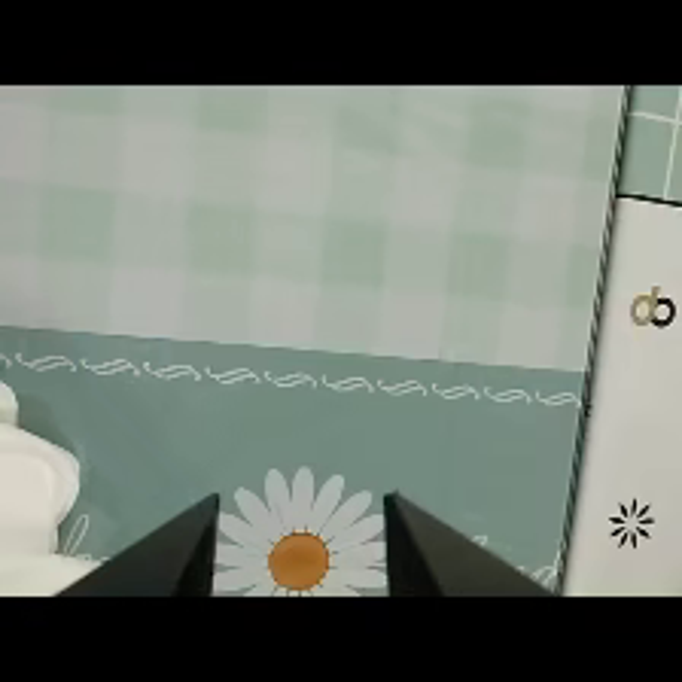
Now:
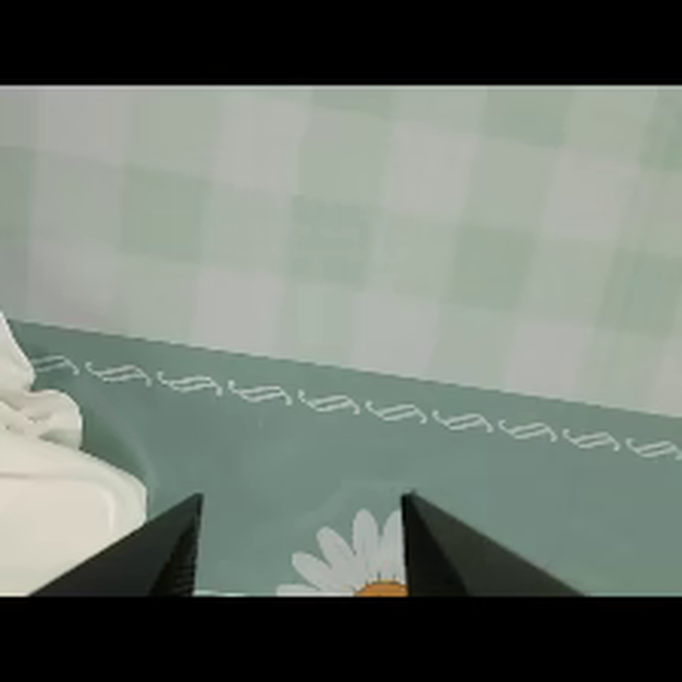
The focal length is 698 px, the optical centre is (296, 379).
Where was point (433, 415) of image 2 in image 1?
[322, 380]
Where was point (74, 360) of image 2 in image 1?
[6, 354]
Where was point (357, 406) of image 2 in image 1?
[257, 376]
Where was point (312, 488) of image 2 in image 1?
[225, 453]
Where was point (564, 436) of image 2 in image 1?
[433, 390]
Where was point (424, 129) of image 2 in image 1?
[288, 144]
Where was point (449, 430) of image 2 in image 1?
[336, 393]
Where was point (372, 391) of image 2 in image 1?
[268, 362]
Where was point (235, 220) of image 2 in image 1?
[140, 225]
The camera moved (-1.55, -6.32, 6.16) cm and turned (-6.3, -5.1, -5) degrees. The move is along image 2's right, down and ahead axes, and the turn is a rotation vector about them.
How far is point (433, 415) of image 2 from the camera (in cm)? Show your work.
Same point in image 1: (322, 380)
Lens distortion: small
Without the rotation = (322, 380) rotated by (6.3, 5.1, 5) degrees = (388, 308)
Disparity in y = 308 - 415 = -107 px
Pixels from centre = 308 - 379 = -71 px
Depth = (focal length × move down - pixels from centre × move ahead) / disparity = (698 × (-6.32) - (-71) × 6.16) / (-107) = (-4411.36 - (-437.36)) / (-107) = -3974 / (-107) = 37.1 cm
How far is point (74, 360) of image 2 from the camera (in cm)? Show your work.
Same point in image 1: (6, 354)
Lens distortion: small
Without the rotation = (6, 354) rotated by (6.3, 5.1, 5) degrees = (80, 256)
Disparity in y = 256 - 360 = -104 px
Pixels from centre = 256 - 379 = -123 px
Depth = (focal length × move down - pixels from centre × move ahead) / disparity = (698 × (-6.32) - (-123) × 6.16) / (-104) = (-4411.36 - (-757.68)) / (-104) = -3653.68 / (-104) = 35.1 cm
